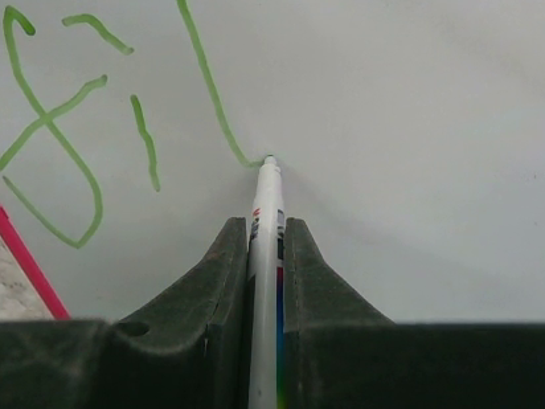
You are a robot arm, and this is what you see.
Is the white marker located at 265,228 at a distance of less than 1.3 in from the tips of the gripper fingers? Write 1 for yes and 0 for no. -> 1
